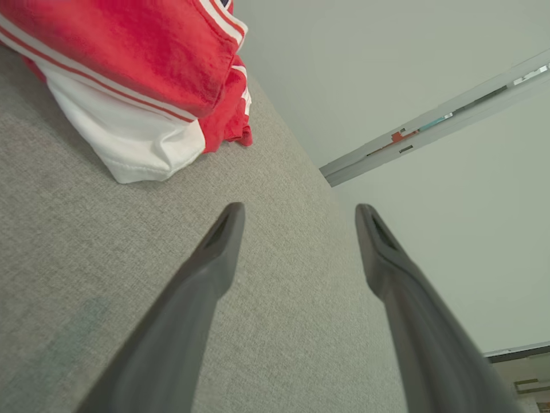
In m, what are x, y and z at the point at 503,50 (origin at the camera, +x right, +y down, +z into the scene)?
(0.480, -0.328, 0.531)

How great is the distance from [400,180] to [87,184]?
2.459 ft

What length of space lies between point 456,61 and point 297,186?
1.678 feet

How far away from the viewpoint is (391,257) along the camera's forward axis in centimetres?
7.7

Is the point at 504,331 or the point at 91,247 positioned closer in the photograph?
the point at 91,247

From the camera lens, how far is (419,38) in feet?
1.827

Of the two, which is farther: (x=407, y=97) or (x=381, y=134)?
(x=381, y=134)

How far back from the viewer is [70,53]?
0.123m

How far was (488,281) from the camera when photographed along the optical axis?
876mm

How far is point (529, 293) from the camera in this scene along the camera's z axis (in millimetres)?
868

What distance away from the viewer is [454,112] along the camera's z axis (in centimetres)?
62.6

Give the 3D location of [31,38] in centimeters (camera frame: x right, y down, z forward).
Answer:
(-10.5, -7.2, 11.7)

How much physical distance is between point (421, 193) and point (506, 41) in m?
0.392

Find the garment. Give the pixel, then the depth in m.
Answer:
(141, 69), 0.139 m

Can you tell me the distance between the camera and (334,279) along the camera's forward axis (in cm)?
33.0

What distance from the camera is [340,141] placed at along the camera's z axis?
28.68 inches

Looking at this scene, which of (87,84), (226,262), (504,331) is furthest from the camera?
(504,331)

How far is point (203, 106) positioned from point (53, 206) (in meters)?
0.093
